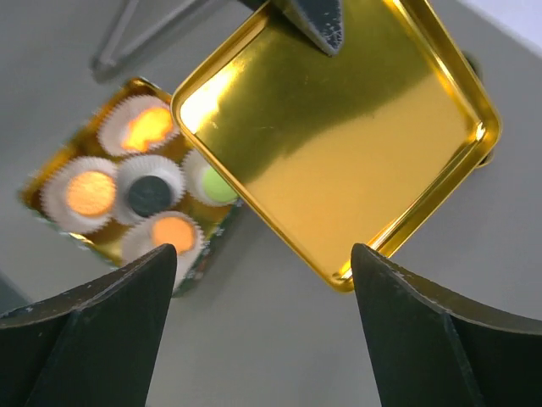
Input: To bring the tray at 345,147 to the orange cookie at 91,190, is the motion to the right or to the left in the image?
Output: left
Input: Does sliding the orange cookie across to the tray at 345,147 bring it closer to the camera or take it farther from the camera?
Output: closer
